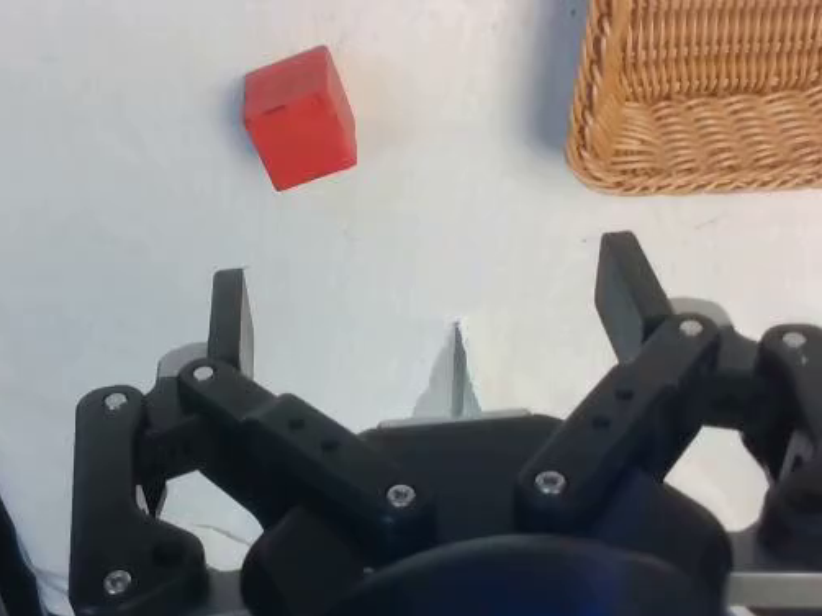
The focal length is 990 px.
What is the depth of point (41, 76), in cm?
56.6
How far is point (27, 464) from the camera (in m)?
0.813
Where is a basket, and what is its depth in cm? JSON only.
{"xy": [691, 115], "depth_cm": 55.4}
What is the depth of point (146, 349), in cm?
71.9
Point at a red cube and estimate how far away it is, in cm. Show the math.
Pixel: (298, 118)
Edges: (277, 62), (320, 178)
Apparent span = √((320 − 277)² + (178 − 62)²) = 124 px
Actual span ≈ 6.7 cm
Depth = focal length × actual span ÷ apparent span = 990 × 6.7 ÷ 124 = 53.5 cm
